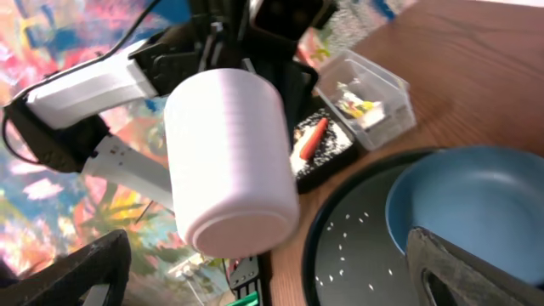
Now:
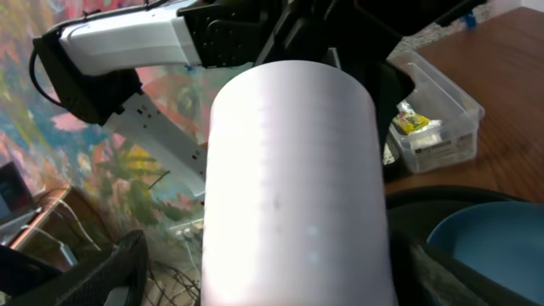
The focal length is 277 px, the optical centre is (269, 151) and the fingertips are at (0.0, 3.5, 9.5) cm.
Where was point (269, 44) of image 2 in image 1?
[201, 65]
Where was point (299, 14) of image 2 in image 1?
[218, 39]
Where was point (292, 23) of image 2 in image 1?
[214, 46]
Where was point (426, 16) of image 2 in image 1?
[302, 24]
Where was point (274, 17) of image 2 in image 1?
[204, 44]
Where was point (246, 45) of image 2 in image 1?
[189, 71]
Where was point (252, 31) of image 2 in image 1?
[191, 58]
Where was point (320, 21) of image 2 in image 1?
[235, 42]
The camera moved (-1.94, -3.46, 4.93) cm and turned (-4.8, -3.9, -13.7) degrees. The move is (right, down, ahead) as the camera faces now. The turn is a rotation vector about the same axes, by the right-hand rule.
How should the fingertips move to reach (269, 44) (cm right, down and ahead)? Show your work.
In image 1: (201, 65)
Lens distortion: small
With the camera's turn undone = (201, 65) rotated by (4.8, 3.9, 13.7) degrees = (244, 28)
Shift in x = 244 − 269 = -25 px
Pixels from centre = 244 − 269 = -25 px
Depth = (focal length × move right − pixels from centre × move ahead) / shift = (277 × (-1.94) − (-25) × 4.93) / (-25) = (-537.38 − (-123.25)) / (-25) = -414.13 / (-25) = 16.6 cm
Right of the camera = (x − centre x) × depth / focal length = (269 − 269) × 16.6 / 277 = 0.0 cm
Down from the camera = (y − centre y) × depth / focal length = (44 − 151) × 16.6 / 277 = -6.4 cm
Offset = (right, down, depth) − fingertips = (0.0, -6.4, 16.6) − (0.0, 3.5, 9.5) = (0.0, -9.9, 7.1) cm
Is that point where the fingertips would close? no
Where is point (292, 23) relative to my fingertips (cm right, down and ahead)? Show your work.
In image 1: (214, 46)
Lens distortion: small
With the camera's turn undone = (214, 46) rotated by (4.8, 3.9, 13.7) degrees = (261, 11)
Shift in x = 261 − 292 = -31 px
Pixels from centre = 261 − 269 = -8 px
Depth = (focal length × move right − pixels from centre × move ahead) / shift = (277 × (-1.94) − (-8) × 4.93) / (-31) = (-537.38 − (-39.44)) / (-31) = -497.94 / (-31) = 16.1 cm
Right of the camera = (x − centre x) × depth / focal length = (292 − 269) × 16.1 / 277 = 1.3 cm
Down from the camera = (y − centre y) × depth / focal length = (23 − 151) × 16.1 / 277 = -7.4 cm
Offset = (right, down, depth) − fingertips = (1.3, -7.4, 16.1) − (0.0, 3.5, 9.5) = (1.3, -10.9, 6.6) cm
Is that point where the fingertips would close? no
